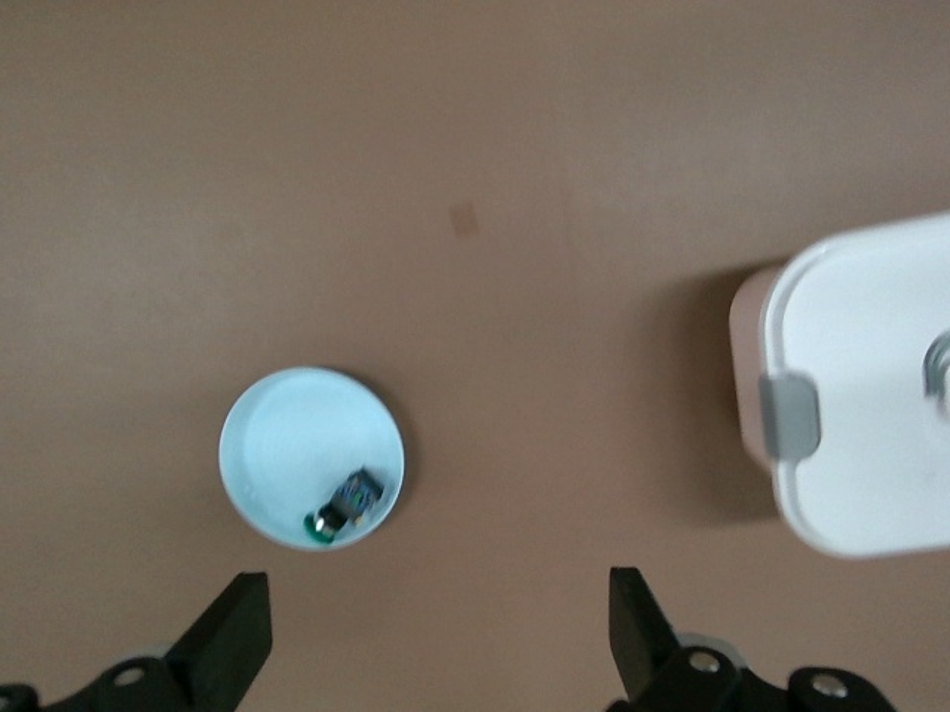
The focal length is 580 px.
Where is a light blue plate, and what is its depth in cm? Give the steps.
Position in the image: (275, 436)
Edge pixels: (218, 459), (404, 459)
Apparent size = 404 - 218 = 186 px
Real size: about 18.6 cm
Depth = focal length * real size / apparent size = 580 * 18.6 / 186 = 58.0 cm
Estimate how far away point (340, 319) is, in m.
0.57
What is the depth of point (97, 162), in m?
0.55
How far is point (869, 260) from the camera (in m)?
0.39
